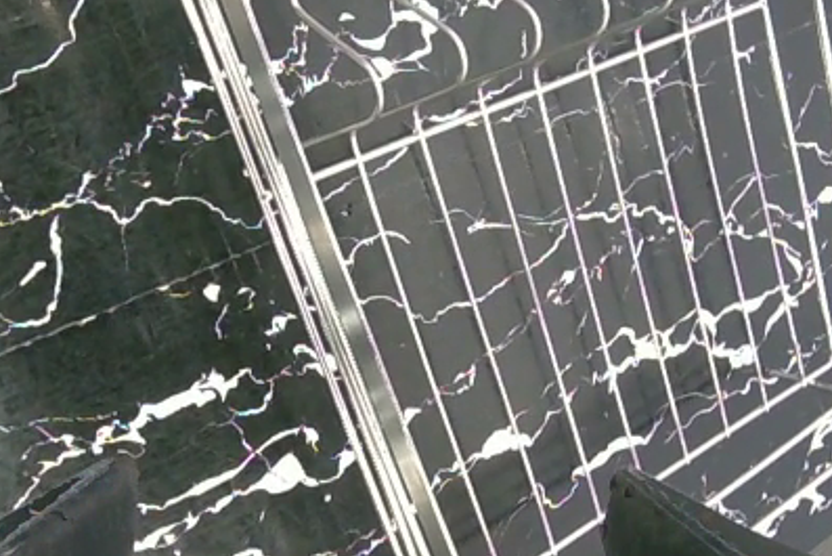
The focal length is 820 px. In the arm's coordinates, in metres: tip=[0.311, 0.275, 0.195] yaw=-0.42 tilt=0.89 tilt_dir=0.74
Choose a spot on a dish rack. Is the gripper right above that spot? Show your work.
Dish rack: at (535, 97)
Where the gripper would land: (154, 399)
Offset right in the picture ≈ 0.173 m
Offset up in the picture ≈ 0.129 m
Picture right, in the arm's axes = (cos(yaw), sin(yaw)) = (cos(-0.42), sin(-0.42)) = (0.913, -0.408)
Picture up, in the arm's axes = (-sin(yaw), cos(yaw)) = (0.408, 0.913)
Move = offset right × picture right + offset up × picture up = 0.173 × (0.913, -0.408) + 0.129 × (0.408, 0.913) = (0.211, 0.047) m
Target = tip + move = (0.311, 0.275) + (0.211, 0.047) = (0.522, 0.322) m
Distance to move = √(0.211² + 0.047²) = 0.216 m
Lined up (within 0.02 m)? 0.216 ≥ 0.02, so no
